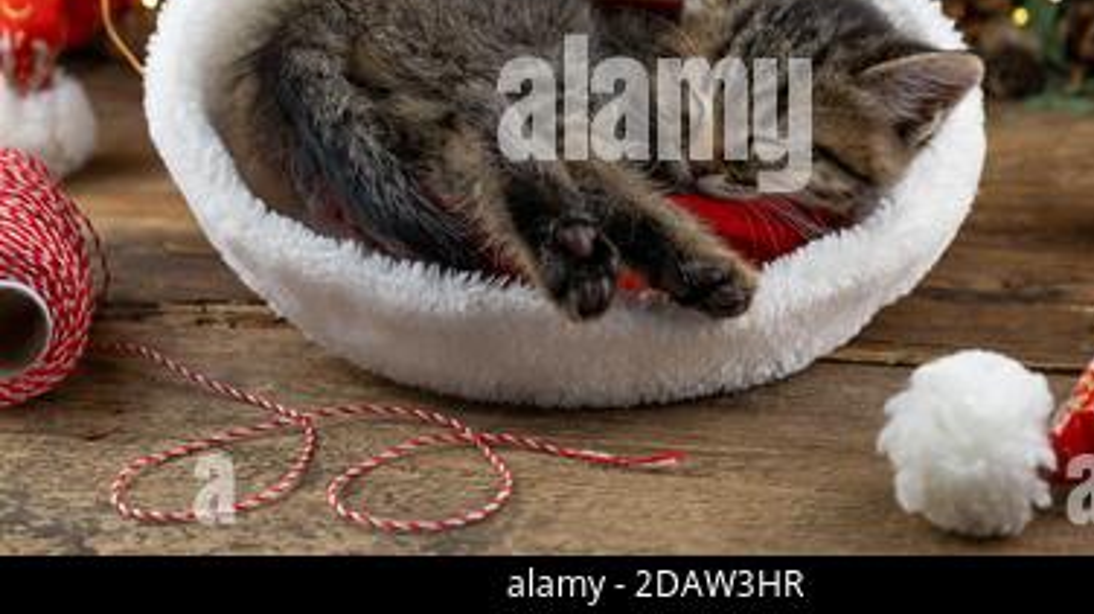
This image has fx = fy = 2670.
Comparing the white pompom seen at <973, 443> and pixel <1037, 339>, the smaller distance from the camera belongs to the white pompom seen at <973, 443>.
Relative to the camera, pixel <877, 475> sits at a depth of 80cm.
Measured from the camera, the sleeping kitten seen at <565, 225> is 81cm away.
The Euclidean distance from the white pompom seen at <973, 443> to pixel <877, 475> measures 5cm.
